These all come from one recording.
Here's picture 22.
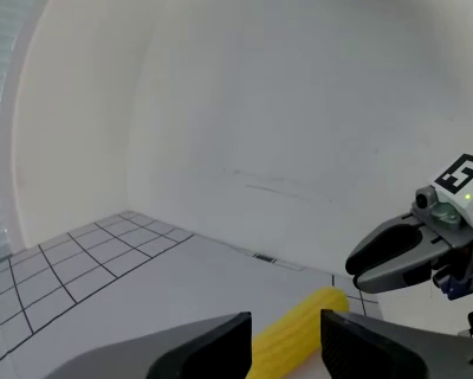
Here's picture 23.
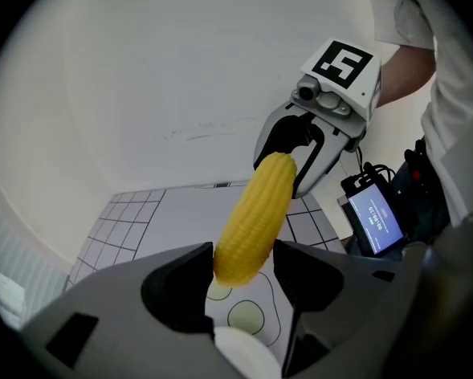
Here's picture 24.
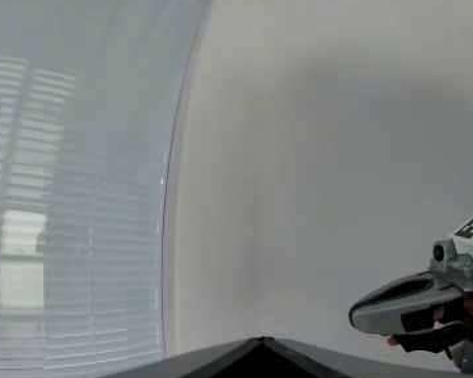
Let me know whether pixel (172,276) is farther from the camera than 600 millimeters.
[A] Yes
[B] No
[B]
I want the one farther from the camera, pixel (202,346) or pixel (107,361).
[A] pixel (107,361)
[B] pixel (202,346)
[B]
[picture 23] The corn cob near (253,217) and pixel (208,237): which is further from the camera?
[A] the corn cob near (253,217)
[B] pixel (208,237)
[B]
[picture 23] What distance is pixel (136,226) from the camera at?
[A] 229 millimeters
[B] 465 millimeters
[A]
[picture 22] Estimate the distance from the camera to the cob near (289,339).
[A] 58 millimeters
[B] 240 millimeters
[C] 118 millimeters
[C]
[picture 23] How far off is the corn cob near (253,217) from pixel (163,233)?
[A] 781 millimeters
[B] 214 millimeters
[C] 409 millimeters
[B]
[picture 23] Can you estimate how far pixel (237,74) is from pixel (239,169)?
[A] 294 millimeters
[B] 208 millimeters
[B]
